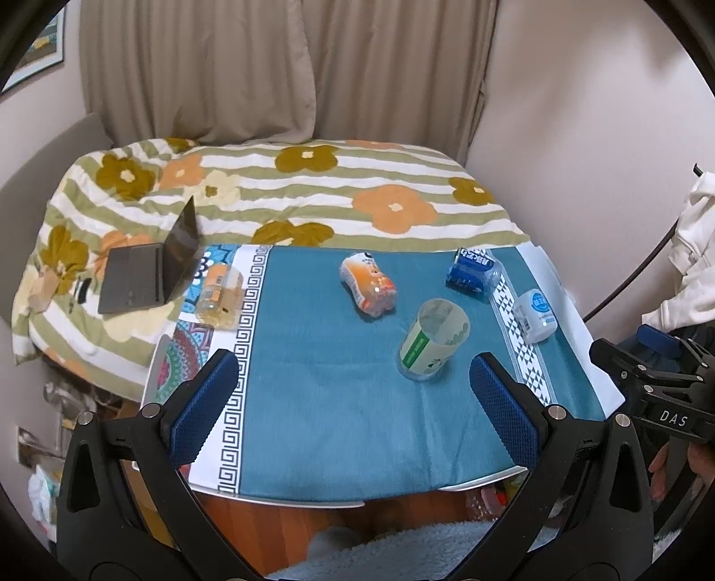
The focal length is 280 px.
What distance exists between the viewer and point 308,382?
333 mm

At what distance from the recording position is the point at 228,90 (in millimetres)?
1024

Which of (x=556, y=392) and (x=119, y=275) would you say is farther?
(x=119, y=275)

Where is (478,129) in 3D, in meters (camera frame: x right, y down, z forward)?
(0.680, -0.800, 1.272)

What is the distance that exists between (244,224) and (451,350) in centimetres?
73.9

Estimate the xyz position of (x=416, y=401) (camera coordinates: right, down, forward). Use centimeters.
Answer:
(7.9, 16.6, 32.6)

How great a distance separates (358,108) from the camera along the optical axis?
1278 mm

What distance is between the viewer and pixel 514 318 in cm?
43.1

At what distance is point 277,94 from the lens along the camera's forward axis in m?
1.077

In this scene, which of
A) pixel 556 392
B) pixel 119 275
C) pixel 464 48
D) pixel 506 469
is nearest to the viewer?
pixel 506 469

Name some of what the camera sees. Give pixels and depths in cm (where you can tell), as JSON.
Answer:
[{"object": "blue cup", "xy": [473, 270], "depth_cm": 42.6}, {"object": "clear orange-labelled cup", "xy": [219, 296]}, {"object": "open laptop", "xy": [151, 267], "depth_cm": 66.0}, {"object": "flowered quilt", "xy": [291, 191], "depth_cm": 93.1}, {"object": "orange cup", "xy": [368, 284], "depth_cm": 38.2}, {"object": "teal tablecloth", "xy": [322, 393], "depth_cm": 32.4}]

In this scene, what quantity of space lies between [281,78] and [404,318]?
1223 mm

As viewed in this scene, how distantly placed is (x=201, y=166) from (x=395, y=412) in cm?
117.3

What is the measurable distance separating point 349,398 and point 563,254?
97.5cm

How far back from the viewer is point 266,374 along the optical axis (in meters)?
0.332

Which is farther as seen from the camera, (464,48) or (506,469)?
(464,48)

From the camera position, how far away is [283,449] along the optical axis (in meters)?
0.269

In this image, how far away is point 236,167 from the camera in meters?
1.004
